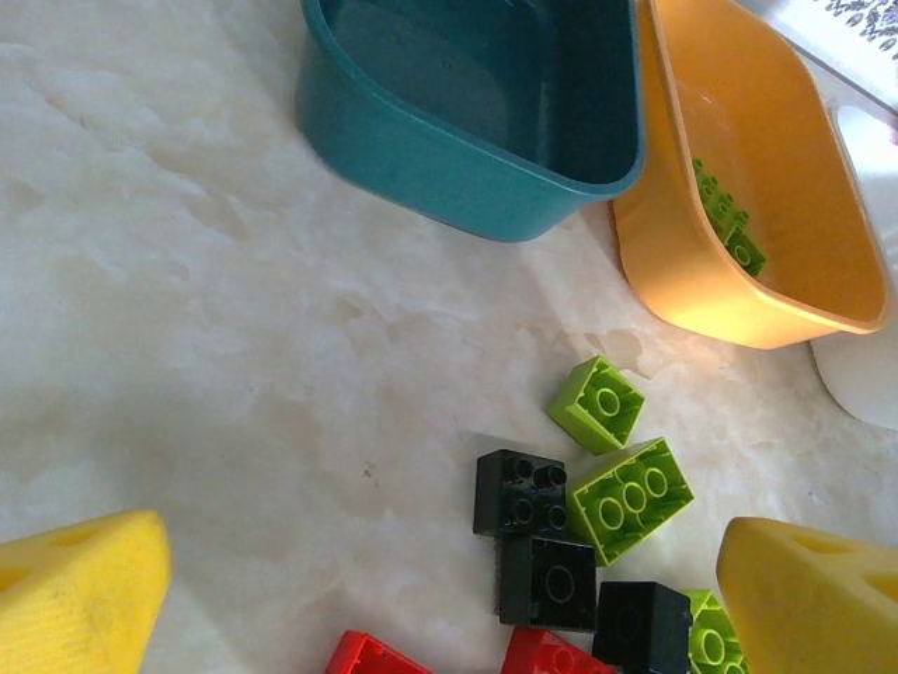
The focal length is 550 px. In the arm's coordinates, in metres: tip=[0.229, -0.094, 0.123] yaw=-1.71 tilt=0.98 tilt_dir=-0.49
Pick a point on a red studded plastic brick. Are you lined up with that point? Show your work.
Red studded plastic brick: pixel (538, 652)
Going straight down, the gripper lands at: (286, 568)
Gap right in the picture ≈ 0.088 m
Gap up in the picture ≈ -0.026 m
Picture right, in the arm's axes = (cos(yaw), sin(yaw)) = (cos(-1.71), sin(-1.71)) = (-0.139, -0.990)
Picture up, in the arm's axes = (-sin(yaw), cos(yaw)) = (0.990, -0.139)
Move = gap right × picture right + gap up × picture up = 0.088 × (-0.139, -0.990) + (-0.026) × (0.990, -0.139) = (-0.038, -0.084) m
Goal = tip + move = (0.229, -0.094) + (-0.038, -0.084) = (0.191, -0.178) m
Length of the move = √((-0.038)² + (-0.084)²) = 0.092 m
Lined up (within 0.02 m)? 0.092 ≥ 0.02, so no
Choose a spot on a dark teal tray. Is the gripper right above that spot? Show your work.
Dark teal tray: pixel (487, 115)
Going straight down, the gripper lands at: (286, 568)
Gap right in the picture ≈ 0.080 m
Gap up in the picture ≈ 0.240 m
Picture right, in the arm's axes = (cos(yaw), sin(yaw)) = (cos(-1.71), sin(-1.71)) = (-0.139, -0.990)
Picture up, in the arm's axes = (-sin(yaw), cos(yaw)) = (0.990, -0.139)
Move = gap right × picture right + gap up × picture up = 0.080 × (-0.139, -0.990) + 0.240 × (0.990, -0.139) = (0.226, -0.113) m
Goal = tip + move = (0.229, -0.094) + (0.226, -0.113) = (0.455, -0.207) m
Length of the move = √(0.226² + (-0.113)²) = 0.253 m
Lined up (within 0.02 m)? 0.253 ≥ 0.02, so no
